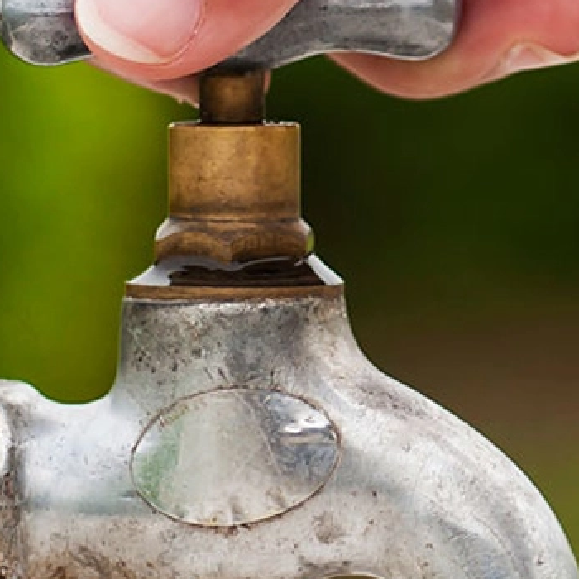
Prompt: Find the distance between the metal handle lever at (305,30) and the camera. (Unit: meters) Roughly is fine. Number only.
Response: 0.30

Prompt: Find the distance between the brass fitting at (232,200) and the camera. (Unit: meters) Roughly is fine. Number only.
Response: 0.31

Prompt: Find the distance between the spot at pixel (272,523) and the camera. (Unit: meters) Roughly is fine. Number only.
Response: 0.31

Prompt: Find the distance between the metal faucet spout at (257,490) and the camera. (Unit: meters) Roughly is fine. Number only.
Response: 0.31

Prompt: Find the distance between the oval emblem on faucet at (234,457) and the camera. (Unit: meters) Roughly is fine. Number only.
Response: 0.31

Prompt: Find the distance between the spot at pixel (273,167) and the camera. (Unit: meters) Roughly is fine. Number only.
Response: 0.31

